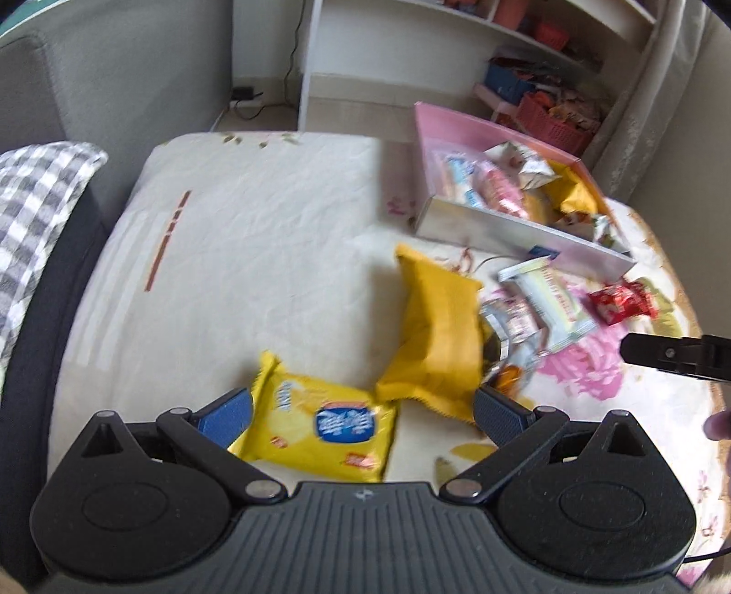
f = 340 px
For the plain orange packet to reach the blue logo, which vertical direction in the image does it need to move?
Down.
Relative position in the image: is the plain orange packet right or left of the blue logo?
Right.
